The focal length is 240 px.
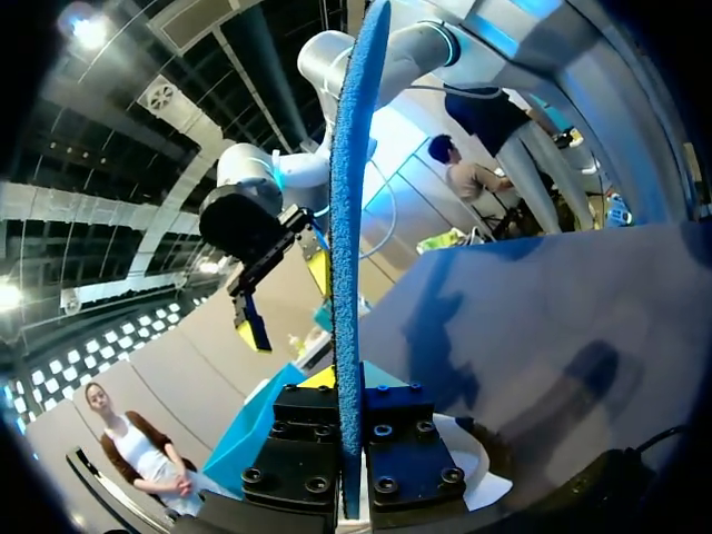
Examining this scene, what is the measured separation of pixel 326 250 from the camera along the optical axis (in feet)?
0.66

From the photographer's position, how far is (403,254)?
7.252 ft

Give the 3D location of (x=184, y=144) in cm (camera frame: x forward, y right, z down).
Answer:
(343.8, -358.3, -270.2)

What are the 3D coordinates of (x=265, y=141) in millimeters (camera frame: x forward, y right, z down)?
(5421, -2436, -3578)

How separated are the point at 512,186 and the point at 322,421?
1.98 meters

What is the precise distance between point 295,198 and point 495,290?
15.27 inches

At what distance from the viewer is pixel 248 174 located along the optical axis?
281 millimetres

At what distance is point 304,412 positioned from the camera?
65mm

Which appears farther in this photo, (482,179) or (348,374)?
(482,179)

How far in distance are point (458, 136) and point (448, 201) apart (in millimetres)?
768

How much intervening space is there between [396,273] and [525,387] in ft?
7.06

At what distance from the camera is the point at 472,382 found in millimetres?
260

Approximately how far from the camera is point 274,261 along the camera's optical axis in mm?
253

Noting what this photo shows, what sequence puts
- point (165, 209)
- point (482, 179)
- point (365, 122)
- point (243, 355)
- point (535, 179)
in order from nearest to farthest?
point (365, 122), point (535, 179), point (482, 179), point (243, 355), point (165, 209)

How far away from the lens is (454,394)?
268 mm

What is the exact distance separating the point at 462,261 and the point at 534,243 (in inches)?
9.96

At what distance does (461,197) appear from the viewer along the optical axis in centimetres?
174.8

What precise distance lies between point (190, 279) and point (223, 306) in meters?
5.81

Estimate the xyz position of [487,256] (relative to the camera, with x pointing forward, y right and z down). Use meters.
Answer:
(0.484, 0.310, -0.037)

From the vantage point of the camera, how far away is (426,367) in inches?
14.76

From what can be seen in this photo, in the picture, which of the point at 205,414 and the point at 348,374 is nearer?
the point at 348,374

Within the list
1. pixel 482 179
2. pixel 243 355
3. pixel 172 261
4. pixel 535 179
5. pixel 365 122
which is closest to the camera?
pixel 365 122

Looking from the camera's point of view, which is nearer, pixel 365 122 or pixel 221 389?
pixel 365 122
